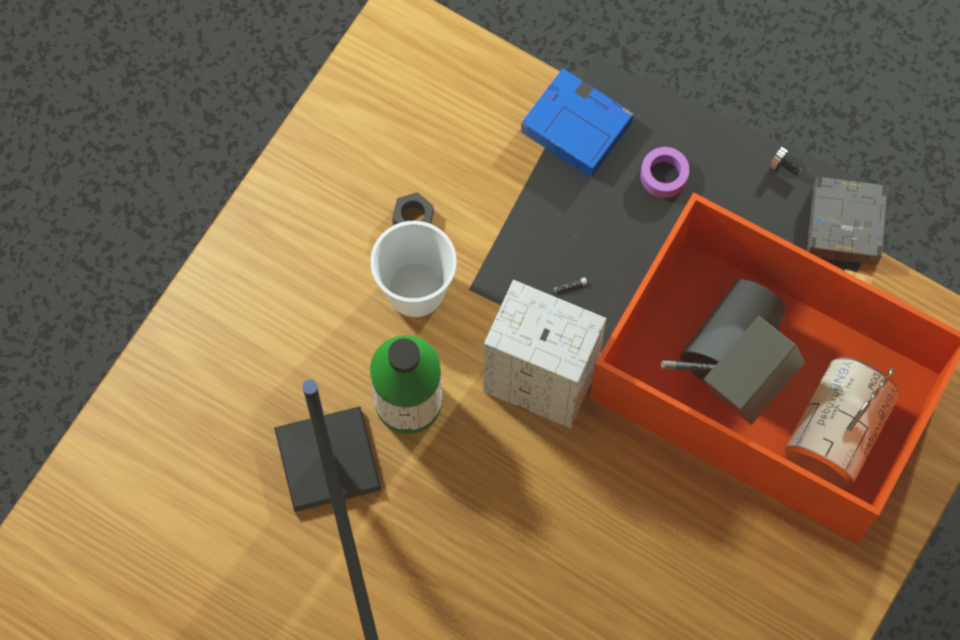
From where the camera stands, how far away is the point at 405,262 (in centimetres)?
224.2

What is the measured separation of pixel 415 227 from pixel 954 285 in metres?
1.102

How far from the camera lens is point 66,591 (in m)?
2.146

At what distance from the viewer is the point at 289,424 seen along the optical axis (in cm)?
218.4

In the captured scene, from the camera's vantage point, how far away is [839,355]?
2.221 m

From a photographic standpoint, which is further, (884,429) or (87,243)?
(87,243)

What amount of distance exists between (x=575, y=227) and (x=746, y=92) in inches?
36.06

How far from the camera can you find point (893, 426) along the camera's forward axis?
219.8cm

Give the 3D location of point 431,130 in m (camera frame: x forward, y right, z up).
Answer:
(2.299, -0.051, 0.198)

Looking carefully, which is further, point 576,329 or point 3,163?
point 3,163

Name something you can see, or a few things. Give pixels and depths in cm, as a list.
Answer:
- cup (413, 266): 224.8 cm
- bolt (784, 163): 227.3 cm

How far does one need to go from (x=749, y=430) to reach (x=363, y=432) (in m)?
0.384

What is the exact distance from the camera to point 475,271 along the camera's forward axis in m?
2.251

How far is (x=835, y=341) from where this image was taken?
222.5 centimetres

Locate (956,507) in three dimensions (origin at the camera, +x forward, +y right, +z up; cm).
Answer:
(292.2, 63.2, -24.9)

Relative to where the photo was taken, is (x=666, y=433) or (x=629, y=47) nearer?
(x=666, y=433)

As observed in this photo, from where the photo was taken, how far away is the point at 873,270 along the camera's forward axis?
7.391 feet

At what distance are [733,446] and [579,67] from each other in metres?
1.133
